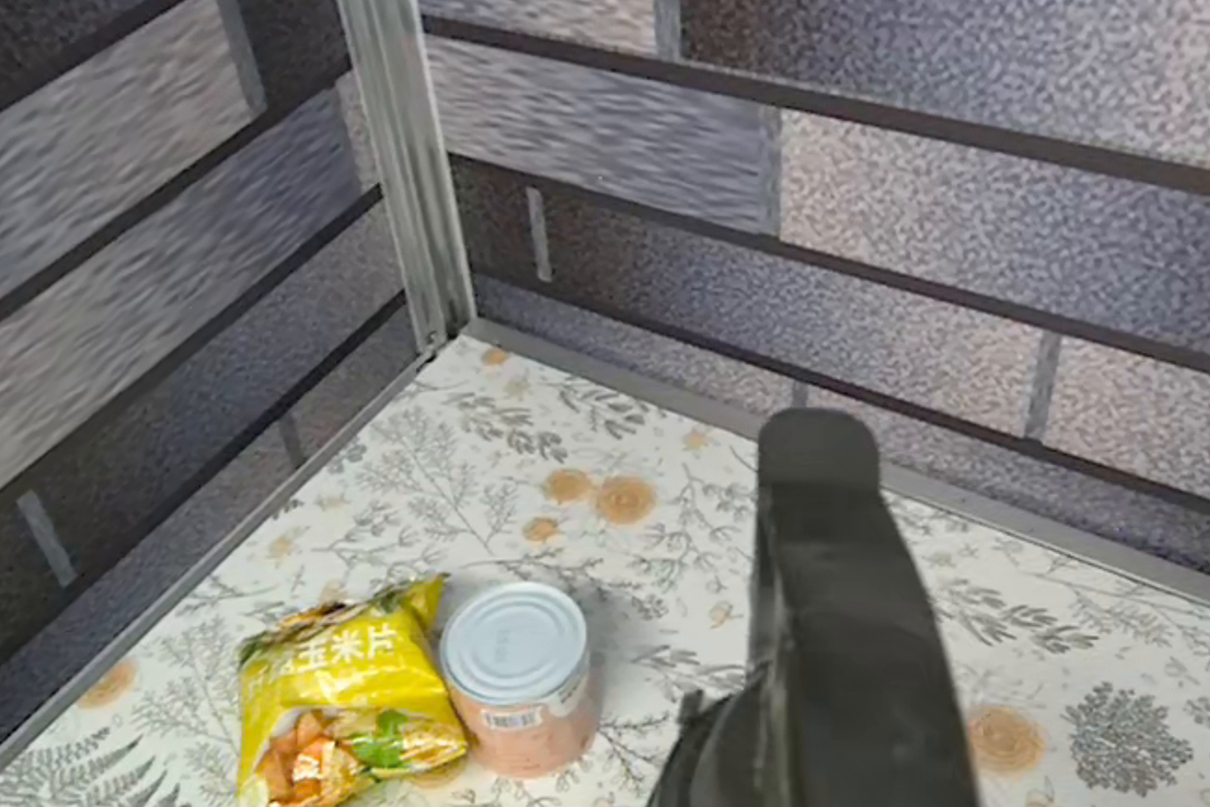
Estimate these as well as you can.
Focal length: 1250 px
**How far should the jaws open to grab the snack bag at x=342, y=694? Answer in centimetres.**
10.9 cm

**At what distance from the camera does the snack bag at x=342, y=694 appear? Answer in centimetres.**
64.0 cm

